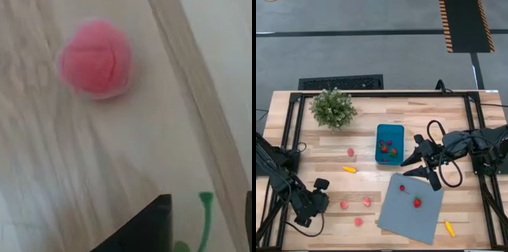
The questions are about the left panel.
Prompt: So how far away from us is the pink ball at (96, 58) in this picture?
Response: 13.1 centimetres

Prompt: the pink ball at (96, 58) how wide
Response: 2.9 centimetres

